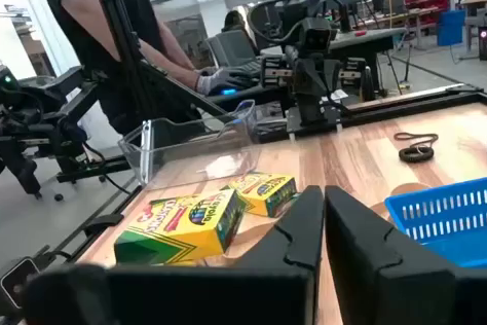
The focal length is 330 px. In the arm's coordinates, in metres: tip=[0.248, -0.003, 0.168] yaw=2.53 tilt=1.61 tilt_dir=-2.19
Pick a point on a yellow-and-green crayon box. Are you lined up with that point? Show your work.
Yellow-and-green crayon box: at (266, 190)
Going straight down, the gripper lands: below the picture
Gap right in the picture: about -0.074 m
Gap up in the picture: about 0.305 m
Picture right, in the arm's axes = (cos(yaw), sin(yaw)) = (cos(2.53), sin(2.53)) = (-0.819, 0.574)
Picture up, in the arm's axes = (-sin(yaw), cos(yaw)) = (-0.574, -0.819)
Move = gap right * picture right + gap up * picture up = -0.074 * (-0.819, 0.574) + 0.305 * (-0.574, -0.819) = (-0.114, -0.292) m
Target = tip + move = (0.248, -0.003) + (-0.114, -0.292) = (0.134, -0.295) m
Length of the move = sqrt((-0.114)^2 + (-0.292)^2) = 0.313 m
Lined up (within 0.02 m)? 0.313 >= 0.02, so no
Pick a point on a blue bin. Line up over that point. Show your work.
Blue bin: at (472, 220)
Going straight down, the gripper lands: below the picture
Gap right in the picture: about 0.146 m
Gap up in the picture: about 0.204 m
Picture right, in the arm's axes = (cos(yaw), sin(yaw)) = (cos(2.53), sin(2.53)) = (-0.819, 0.574)
Picture up, in the arm's axes = (-sin(yaw), cos(yaw)) = (-0.574, -0.819)
Move = gap right * picture right + gap up * picture up = 0.146 * (-0.819, 0.574) + 0.204 * (-0.574, -0.819) = (-0.237, -0.083) m
Target = tip + move = (0.248, -0.003) + (-0.237, -0.083) = (0.011, -0.086) m
Length of the move = sqrt((-0.237)^2 + (-0.083)^2) = 0.251 m
Lined up already (within 0.02 m)? 0.251 >= 0.02, so no
